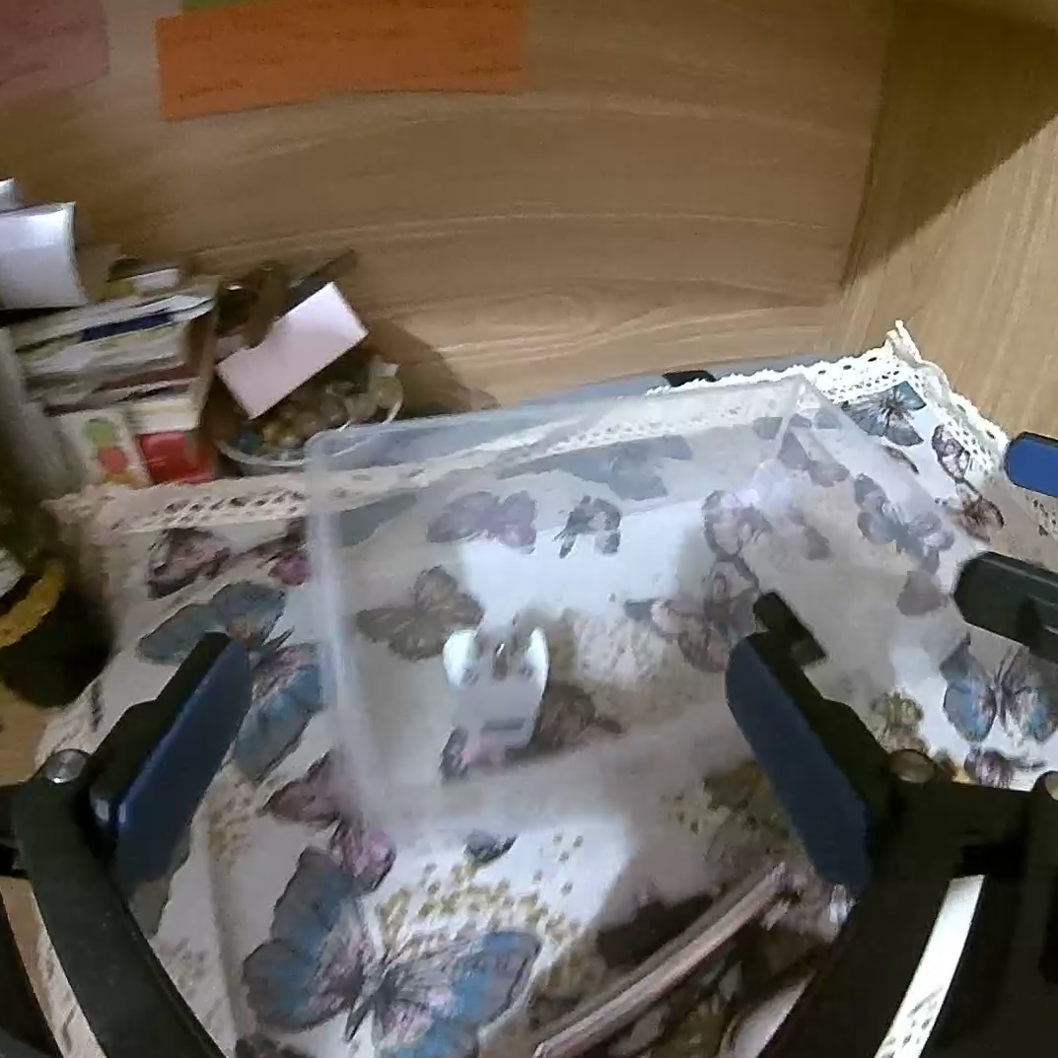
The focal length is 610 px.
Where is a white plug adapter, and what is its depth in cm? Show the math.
Location: (497, 677)
Endpoints: (453, 699), (545, 689)
Apparent size = sqrt((545 - 453)^2 + (699 - 689)^2) = 93 px
Actual size ≈ 3.3 cm
Depth = focal length * actual size / apparent size = 610 * 3.3 / 93 = 21.6 cm
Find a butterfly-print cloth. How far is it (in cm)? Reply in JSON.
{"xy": [391, 978], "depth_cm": 14.4}
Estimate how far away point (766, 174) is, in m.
0.39
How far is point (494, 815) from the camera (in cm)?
19.4
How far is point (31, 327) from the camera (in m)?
0.21
